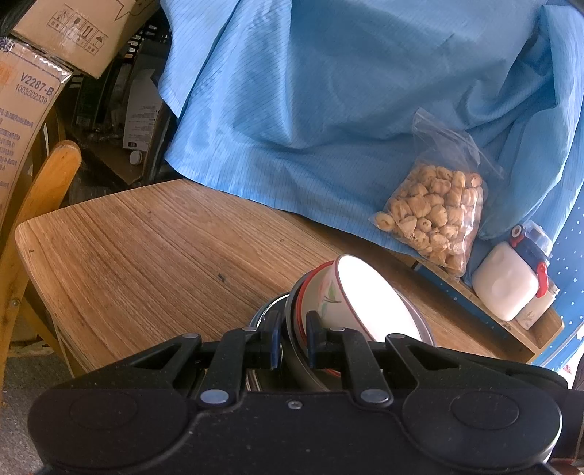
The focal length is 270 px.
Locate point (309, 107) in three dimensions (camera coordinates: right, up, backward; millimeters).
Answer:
(22, 223, -381)

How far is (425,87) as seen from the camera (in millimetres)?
319

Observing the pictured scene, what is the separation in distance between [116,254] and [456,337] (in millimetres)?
471

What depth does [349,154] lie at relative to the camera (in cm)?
44.4

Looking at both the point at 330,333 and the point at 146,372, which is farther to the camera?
the point at 330,333

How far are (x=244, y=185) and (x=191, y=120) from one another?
136 millimetres

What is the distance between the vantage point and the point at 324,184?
1.387 ft

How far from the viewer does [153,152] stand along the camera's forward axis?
0.316 m

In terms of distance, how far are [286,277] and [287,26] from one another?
0.336 metres

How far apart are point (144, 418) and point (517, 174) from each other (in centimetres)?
50.6

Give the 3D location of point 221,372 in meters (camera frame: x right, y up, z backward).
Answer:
(-0.020, -0.034, -0.069)

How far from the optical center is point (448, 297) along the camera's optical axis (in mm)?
496

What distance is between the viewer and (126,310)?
0.168 metres

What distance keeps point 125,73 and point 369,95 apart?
21.75 inches

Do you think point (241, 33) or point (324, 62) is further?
point (324, 62)

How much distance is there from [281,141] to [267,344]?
0.377 m

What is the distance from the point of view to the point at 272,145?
0.422 meters

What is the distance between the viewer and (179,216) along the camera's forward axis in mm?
289

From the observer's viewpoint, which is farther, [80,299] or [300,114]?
[300,114]

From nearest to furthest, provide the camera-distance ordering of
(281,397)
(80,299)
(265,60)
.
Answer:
(281,397) → (80,299) → (265,60)

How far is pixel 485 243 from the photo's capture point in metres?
0.386

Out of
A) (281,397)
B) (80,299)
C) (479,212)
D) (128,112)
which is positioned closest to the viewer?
(281,397)

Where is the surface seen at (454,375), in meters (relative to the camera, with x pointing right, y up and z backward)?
(0.045, -0.035, -0.062)
